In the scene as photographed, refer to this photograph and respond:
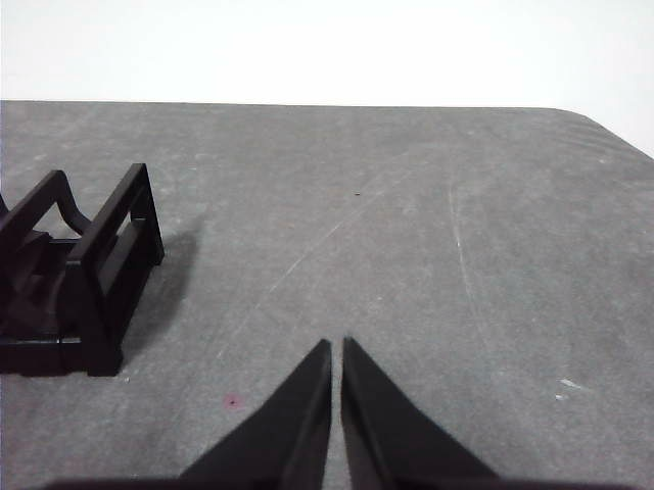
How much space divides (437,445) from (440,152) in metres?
0.524

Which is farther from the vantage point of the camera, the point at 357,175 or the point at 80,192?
the point at 357,175

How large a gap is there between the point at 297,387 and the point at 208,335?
8.32 inches

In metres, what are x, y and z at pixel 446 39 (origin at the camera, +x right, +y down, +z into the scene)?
(0.158, -0.291, 0.659)

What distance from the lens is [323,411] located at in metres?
0.098

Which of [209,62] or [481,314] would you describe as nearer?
[481,314]

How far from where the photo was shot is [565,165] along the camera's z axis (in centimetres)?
54.4

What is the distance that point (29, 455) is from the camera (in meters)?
0.218

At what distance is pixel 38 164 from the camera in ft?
1.586

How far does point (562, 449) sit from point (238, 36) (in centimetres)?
61.6

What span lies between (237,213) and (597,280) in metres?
0.302

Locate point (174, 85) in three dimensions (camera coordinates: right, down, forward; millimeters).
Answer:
(-233, -229, 669)

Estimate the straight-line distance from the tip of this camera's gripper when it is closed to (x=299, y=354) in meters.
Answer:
0.163

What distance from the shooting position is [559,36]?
0.664 m

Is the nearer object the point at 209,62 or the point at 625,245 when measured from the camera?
the point at 625,245

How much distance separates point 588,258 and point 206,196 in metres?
0.342

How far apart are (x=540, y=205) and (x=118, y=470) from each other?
0.413 meters

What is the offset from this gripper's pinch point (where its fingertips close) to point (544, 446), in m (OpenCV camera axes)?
(0.105, 0.074, 0.113)

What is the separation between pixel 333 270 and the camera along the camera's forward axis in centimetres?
35.3

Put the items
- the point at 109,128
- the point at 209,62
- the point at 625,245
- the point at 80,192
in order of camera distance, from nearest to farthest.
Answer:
the point at 625,245, the point at 80,192, the point at 109,128, the point at 209,62

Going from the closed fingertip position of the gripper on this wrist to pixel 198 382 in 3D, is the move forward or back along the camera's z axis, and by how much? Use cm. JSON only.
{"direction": "forward", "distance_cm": 13.6}

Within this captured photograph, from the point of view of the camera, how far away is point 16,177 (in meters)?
0.459

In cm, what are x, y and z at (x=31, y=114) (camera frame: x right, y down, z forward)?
(-40.0, -17.0, 60.8)

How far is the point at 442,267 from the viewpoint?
36.2 cm

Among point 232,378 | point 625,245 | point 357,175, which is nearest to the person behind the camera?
point 232,378

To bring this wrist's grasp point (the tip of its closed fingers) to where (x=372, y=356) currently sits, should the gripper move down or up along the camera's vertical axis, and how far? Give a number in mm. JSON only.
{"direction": "down", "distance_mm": 40}

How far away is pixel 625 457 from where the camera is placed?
9.12 inches
